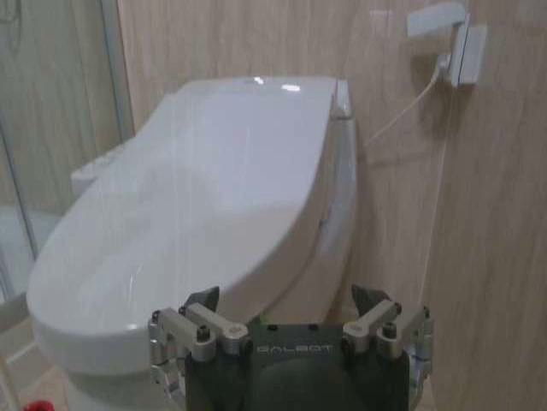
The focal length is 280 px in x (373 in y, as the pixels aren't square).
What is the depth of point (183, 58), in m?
0.87
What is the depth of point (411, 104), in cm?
69.8
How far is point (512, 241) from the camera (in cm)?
40.4
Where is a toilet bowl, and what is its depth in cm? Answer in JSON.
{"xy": [231, 193], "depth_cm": 38.5}
